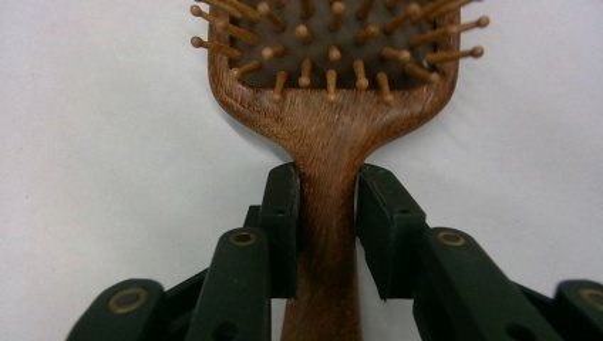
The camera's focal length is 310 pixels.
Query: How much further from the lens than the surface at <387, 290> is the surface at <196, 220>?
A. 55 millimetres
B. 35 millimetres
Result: B
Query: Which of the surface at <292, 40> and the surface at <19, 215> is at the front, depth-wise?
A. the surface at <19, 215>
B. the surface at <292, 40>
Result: B
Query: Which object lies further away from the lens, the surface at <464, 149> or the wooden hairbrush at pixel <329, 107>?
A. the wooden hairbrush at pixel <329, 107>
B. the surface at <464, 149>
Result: B
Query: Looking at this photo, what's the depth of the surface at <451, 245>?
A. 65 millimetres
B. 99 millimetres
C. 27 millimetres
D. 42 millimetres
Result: A
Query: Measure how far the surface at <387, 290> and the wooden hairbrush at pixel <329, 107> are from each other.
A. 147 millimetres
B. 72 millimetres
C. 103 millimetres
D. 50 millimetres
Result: D
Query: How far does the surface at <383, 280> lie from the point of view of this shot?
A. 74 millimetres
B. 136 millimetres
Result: A
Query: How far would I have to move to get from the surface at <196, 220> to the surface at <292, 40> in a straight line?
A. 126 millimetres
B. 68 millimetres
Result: B
